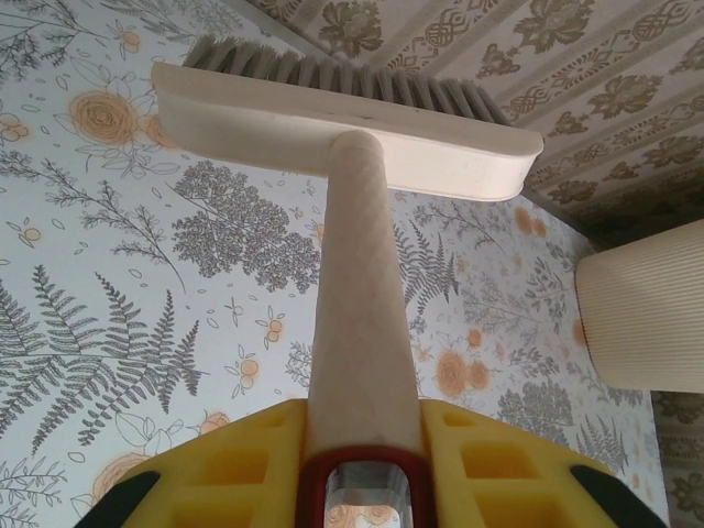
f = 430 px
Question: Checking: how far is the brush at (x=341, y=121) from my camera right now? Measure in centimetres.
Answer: 14.9

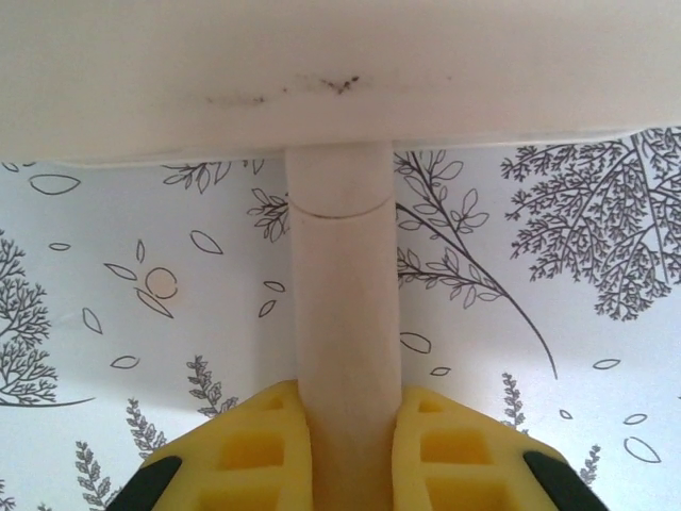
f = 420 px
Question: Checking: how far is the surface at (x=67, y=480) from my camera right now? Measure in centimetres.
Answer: 10.3

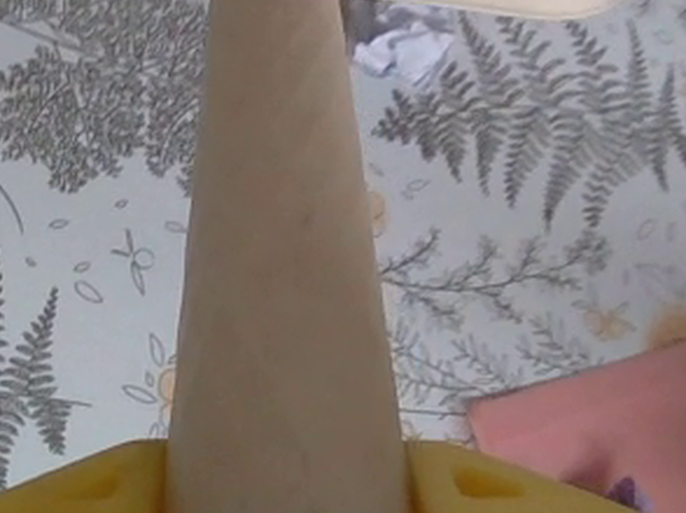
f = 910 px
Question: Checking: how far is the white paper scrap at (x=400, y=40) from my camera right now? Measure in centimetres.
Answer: 30.6

